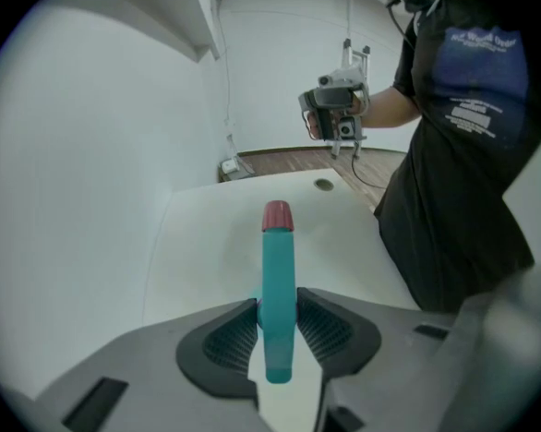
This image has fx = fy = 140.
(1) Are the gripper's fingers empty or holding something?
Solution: Holding something
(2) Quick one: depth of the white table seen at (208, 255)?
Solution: Looks like 293 millimetres.
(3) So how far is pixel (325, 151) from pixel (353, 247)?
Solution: Roughly 2446 millimetres.
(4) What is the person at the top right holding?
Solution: It is a hand-held device with a grey metal frame and a dark boxy part.
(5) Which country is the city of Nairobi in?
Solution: Nairobi is in Kenya.
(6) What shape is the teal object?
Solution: Long and narrow
